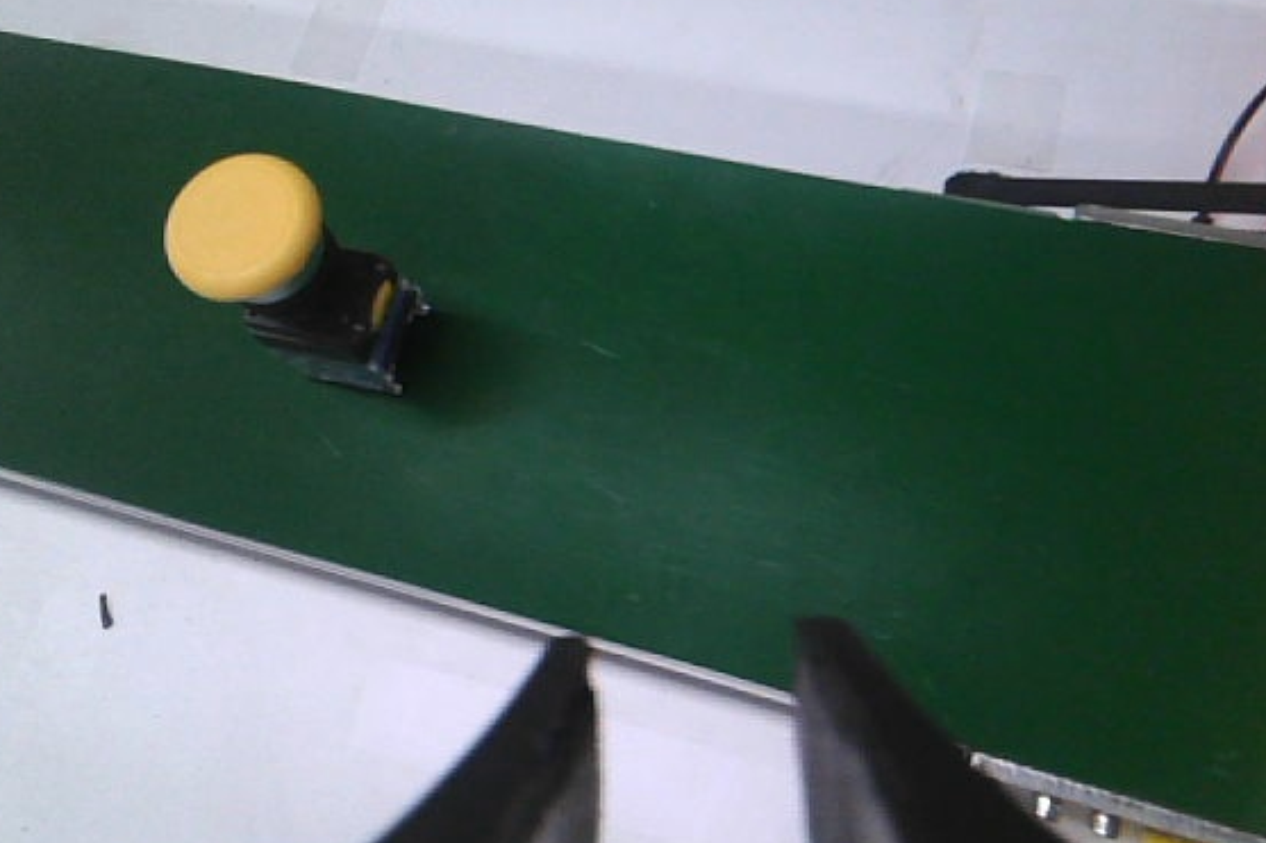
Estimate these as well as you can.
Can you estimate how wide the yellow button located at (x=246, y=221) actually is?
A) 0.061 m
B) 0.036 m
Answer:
B)
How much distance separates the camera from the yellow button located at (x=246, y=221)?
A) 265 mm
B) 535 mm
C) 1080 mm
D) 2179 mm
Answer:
A)
